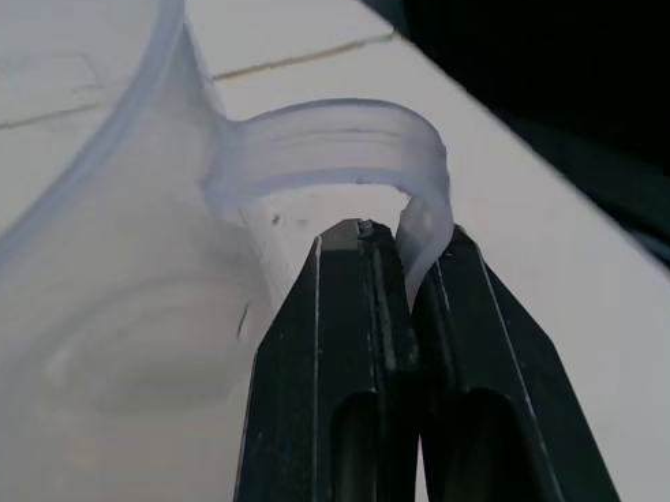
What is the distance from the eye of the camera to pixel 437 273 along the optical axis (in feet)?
0.224

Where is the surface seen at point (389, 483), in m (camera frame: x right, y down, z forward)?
(0.007, 0.028, 0.065)

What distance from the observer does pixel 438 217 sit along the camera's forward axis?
71 mm

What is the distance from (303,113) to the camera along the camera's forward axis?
0.073m

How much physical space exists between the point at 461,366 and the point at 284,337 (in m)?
0.021

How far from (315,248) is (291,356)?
0.018 meters

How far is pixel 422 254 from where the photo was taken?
0.231 feet

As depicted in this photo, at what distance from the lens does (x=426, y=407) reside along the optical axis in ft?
0.205

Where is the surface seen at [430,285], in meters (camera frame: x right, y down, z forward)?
(0.012, 0.004, 0.068)

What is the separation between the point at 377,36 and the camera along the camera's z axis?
270mm

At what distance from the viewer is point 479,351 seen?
6.0 centimetres

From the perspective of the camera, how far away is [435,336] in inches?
2.47

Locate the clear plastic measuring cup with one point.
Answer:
(71, 254)
